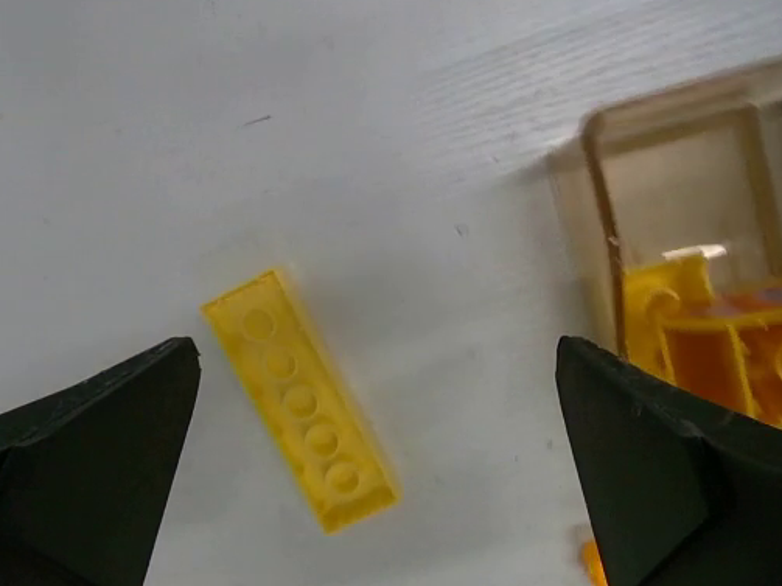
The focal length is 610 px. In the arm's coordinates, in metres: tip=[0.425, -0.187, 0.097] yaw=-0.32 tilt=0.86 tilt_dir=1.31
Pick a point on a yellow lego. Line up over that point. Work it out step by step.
Yellow lego: at (265, 333)
Where the gripper would land: (395, 321)
Gap right in the picture ≈ -0.046 m
Gap up in the picture ≈ -0.004 m
Picture right, in the arm's axes = (cos(yaw), sin(yaw)) = (cos(-0.32), sin(-0.32)) = (0.949, -0.315)
Picture up, in the arm's axes = (-sin(yaw), cos(yaw)) = (0.315, 0.949)
Move = gap right × picture right + gap up × picture up = -0.046 × (0.949, -0.315) + (-0.004) × (0.315, 0.949) = (-0.045, 0.011) m
Goal = tip + move = (0.425, -0.187) + (-0.045, 0.011) = (0.380, -0.176) m
Distance to move = √((-0.045)² + 0.011²) = 0.046 m
Lined up to begin with (within 0.02 m)? 0.046 ≥ 0.02, so no
